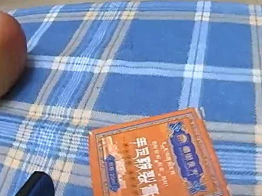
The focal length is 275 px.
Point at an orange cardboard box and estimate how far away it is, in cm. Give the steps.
Position in the image: (159, 175)
Edges: (93, 194), (221, 166)
Apparent size = √((221 - 93)² + (194 - 166)²) = 131 px
Physical size ≈ 4.6 cm
Depth = focal length · physical size / apparent size = 275 · 4.6 / 131 = 9.7 cm
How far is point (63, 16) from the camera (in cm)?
24.8
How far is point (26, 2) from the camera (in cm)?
143.8
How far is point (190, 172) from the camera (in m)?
0.094
